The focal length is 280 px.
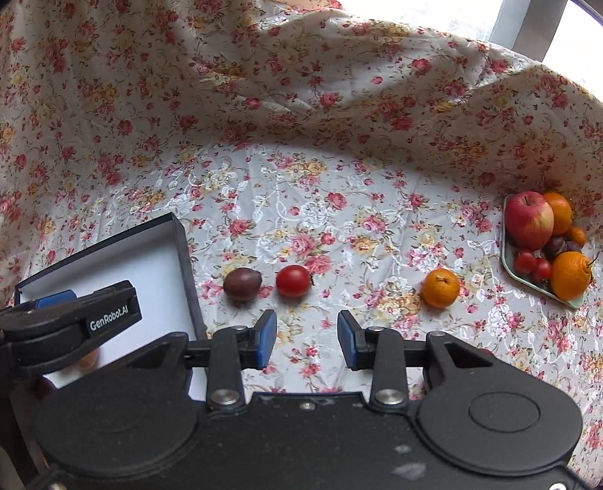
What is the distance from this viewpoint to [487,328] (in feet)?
0.897

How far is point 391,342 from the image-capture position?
0.084 metres

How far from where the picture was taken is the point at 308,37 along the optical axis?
0.967ft

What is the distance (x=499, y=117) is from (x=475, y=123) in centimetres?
3.6

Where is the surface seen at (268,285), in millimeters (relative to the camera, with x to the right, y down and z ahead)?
(-45, 42, 301)

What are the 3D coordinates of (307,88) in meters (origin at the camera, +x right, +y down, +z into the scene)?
(-0.003, -0.216, 0.342)

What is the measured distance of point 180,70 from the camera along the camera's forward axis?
316 mm

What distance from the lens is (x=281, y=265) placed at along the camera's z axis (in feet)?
1.017

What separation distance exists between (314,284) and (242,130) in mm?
266

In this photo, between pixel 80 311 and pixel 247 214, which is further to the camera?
pixel 247 214

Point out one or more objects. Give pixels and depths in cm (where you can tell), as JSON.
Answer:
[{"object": "red cherry tomato", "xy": [293, 280], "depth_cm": 27.9}, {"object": "dark plum", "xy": [555, 246]}, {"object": "red apple", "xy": [529, 220], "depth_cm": 26.9}, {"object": "dark purple plum-like fruit", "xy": [242, 282], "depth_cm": 27.6}, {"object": "small orange", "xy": [440, 288], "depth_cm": 26.6}, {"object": "pale green plate", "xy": [543, 288], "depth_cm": 28.5}]

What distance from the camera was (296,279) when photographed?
0.279 m

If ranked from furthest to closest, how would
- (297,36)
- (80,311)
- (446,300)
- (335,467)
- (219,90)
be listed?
(219,90), (297,36), (446,300), (80,311), (335,467)

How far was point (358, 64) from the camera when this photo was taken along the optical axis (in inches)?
12.05

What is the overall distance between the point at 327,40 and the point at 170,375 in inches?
15.17

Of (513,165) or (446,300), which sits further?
(513,165)

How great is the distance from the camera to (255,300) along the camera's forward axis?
0.965ft

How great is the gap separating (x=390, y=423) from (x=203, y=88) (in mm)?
417
